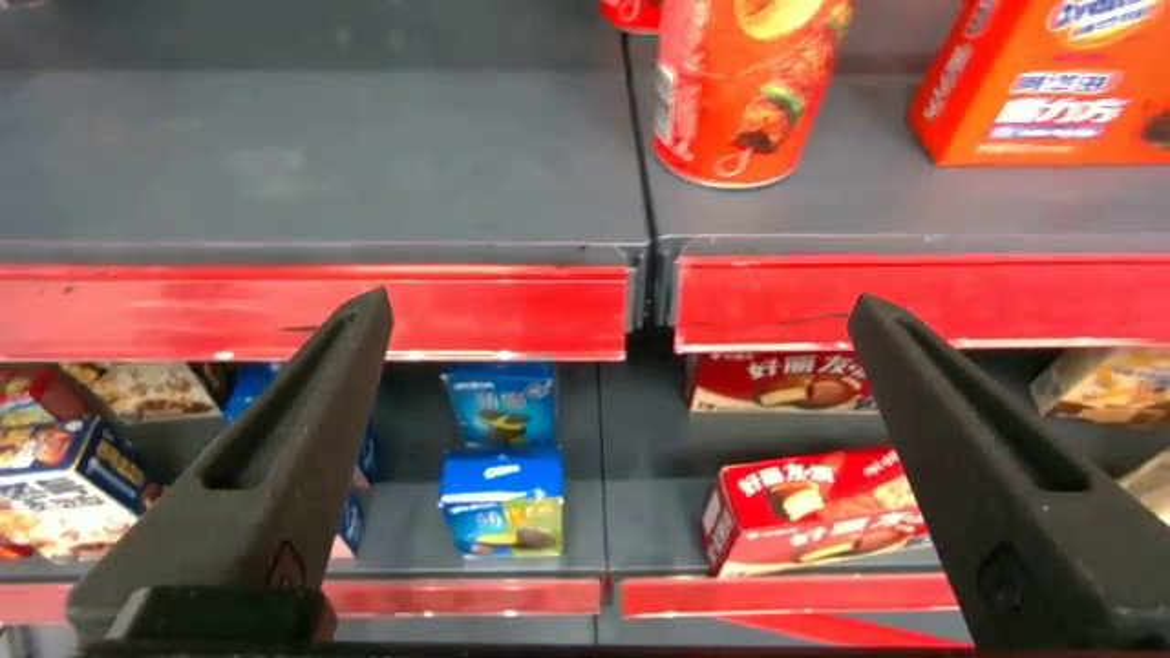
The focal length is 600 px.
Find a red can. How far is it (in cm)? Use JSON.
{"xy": [744, 48], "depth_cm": 21.1}
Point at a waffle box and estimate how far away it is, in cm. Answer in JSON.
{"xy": [818, 509], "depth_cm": 47.7}
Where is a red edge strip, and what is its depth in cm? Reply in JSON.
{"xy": [494, 596], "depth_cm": 55.9}
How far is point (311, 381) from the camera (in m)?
0.10
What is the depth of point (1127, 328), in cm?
24.3
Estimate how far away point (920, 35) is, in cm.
34.1
